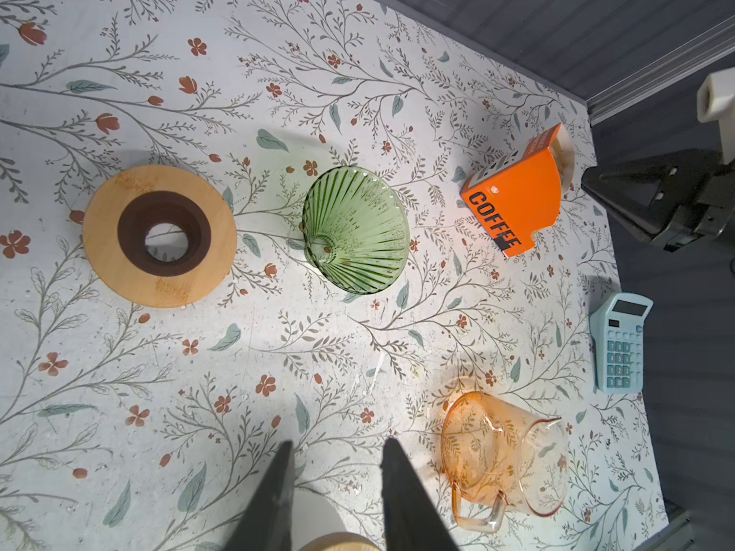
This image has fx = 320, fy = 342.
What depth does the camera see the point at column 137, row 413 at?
I'd say 0.219 meters.
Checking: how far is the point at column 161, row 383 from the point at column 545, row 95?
I'd say 0.714 meters.
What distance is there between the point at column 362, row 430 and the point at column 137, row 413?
It comes to 0.190 meters.
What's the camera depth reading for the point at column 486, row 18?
Roughly 0.522 meters.
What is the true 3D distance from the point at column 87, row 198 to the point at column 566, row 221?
roughly 0.644 meters
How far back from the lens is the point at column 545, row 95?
About 0.613 meters.
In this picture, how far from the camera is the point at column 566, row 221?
I'd say 0.576 meters.
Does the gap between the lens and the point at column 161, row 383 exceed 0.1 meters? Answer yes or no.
Yes.
